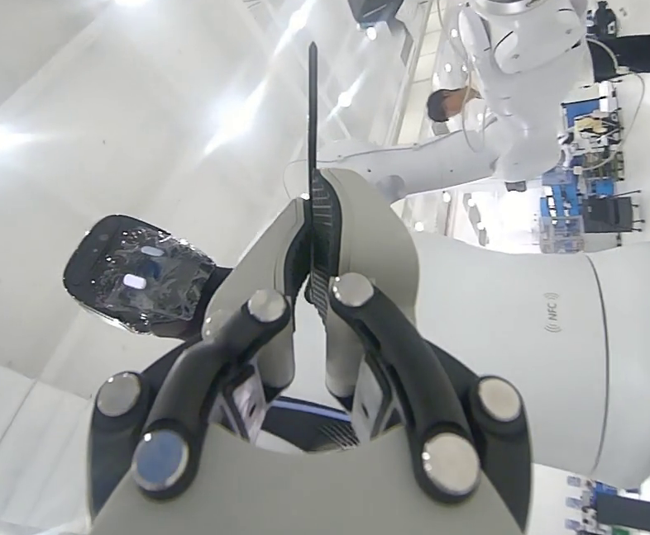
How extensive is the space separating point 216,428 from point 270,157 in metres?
4.591

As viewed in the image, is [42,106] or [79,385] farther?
[79,385]

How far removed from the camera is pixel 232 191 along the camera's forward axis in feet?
13.867

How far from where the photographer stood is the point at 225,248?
14.107ft

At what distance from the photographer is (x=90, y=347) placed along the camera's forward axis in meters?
3.723

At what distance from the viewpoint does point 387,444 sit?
6.7 cm

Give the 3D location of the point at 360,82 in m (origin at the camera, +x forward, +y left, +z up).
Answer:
(5.245, -0.607, 2.573)

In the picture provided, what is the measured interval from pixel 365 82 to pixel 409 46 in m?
1.206

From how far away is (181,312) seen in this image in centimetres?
59.0

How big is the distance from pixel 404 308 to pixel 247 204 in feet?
14.496

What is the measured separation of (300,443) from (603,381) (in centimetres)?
28.6

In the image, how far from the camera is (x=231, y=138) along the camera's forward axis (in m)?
4.079

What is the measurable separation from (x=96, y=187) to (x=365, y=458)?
13.013 feet

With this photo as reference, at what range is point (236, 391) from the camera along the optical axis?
0.266ft

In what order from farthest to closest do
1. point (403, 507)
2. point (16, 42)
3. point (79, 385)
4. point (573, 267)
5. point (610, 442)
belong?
point (79, 385) > point (16, 42) > point (573, 267) > point (610, 442) > point (403, 507)

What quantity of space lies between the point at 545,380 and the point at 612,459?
0.247ft

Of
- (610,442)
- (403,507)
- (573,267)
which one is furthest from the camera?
(573,267)

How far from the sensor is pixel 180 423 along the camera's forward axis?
2.62 inches

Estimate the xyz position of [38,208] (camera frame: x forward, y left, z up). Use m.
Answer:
(3.136, 2.384, 0.462)

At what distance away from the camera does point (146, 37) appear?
3293mm

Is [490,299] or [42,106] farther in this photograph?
[42,106]

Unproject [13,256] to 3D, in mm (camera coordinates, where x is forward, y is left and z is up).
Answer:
(3115, 2549, 54)

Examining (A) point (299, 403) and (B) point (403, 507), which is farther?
(A) point (299, 403)
